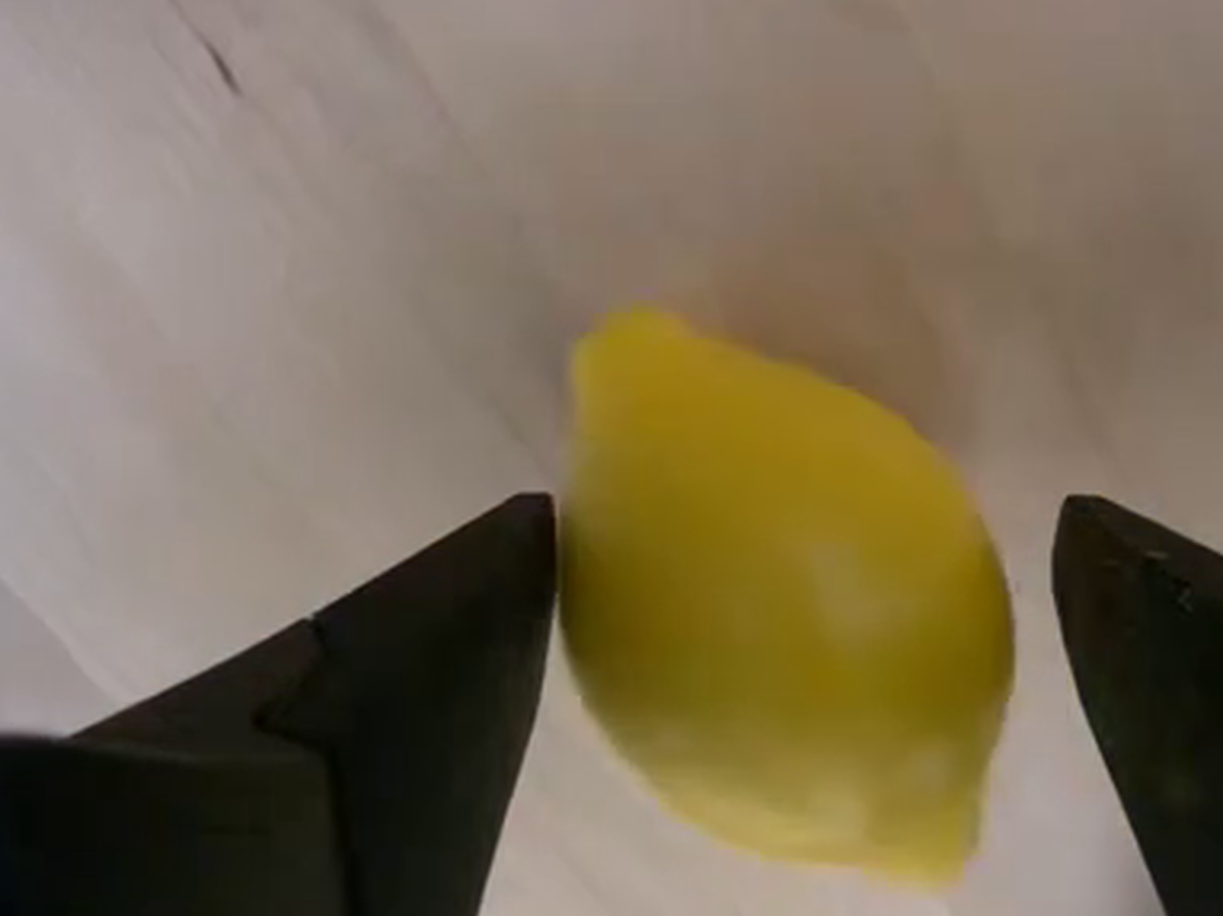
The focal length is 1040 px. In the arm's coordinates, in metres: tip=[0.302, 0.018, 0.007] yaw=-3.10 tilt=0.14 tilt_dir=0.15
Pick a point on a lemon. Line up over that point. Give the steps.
Lemon: pixel (783, 585)
Where the gripper would land: (813, 540)
Offset right in the picture ≈ -0.002 m
Offset up in the picture ≈ 0.007 m, ignoring height (the point only appears below the landing spot because of the viewpoint)
Picture right, in the arm's axes = (cos(yaw), sin(yaw)) = (cos(-3.10), sin(-3.10)) = (-0.999, -0.042)
Picture up, in the arm's axes = (-sin(yaw), cos(yaw)) = (0.042, -0.999)
Move = offset right * picture right + offset up * picture up = -0.002 * (-0.999, -0.042) + 0.007 * (0.042, -0.999) = (0.002, -0.007) m
New position = tip + move = (0.302, 0.018) + (0.002, -0.007) = (0.304, 0.011) m
Distance to move = sqrt(0.002^2 + (-0.007)^2) = 0.007 m
Lined up before moving (within 0.02 m)? 0.007 < 0.02, so yes
